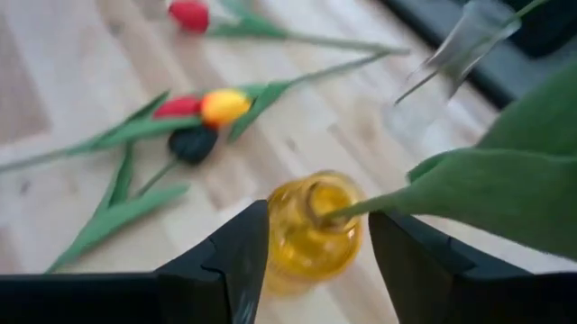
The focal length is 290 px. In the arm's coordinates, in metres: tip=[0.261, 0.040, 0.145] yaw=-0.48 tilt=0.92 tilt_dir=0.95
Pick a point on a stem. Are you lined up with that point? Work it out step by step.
Stem: at (361, 209)
Spot straight below the gripper: (294, 248)
Offset right in the picture ≈ 0.014 m
Offset up in the picture ≈ 0.001 m
Picture right, in the arm's axes = (cos(yaw), sin(yaw)) = (cos(-0.48), sin(-0.48)) = (0.887, -0.462)
Picture up, in the arm's axes = (-sin(yaw), cos(yaw)) = (0.462, 0.887)
Move = offset right × picture right + offset up × picture up = 0.014 × (0.887, -0.462) + 0.001 × (0.462, 0.887) = (0.013, -0.006) m
New position = tip + move = (0.261, 0.040) + (0.013, -0.006) = (0.274, 0.034) m
Distance to move = √(0.013² + (-0.006)²) = 0.014 m
Lined up (within 0.02 m)? 0.014 < 0.02, so yes
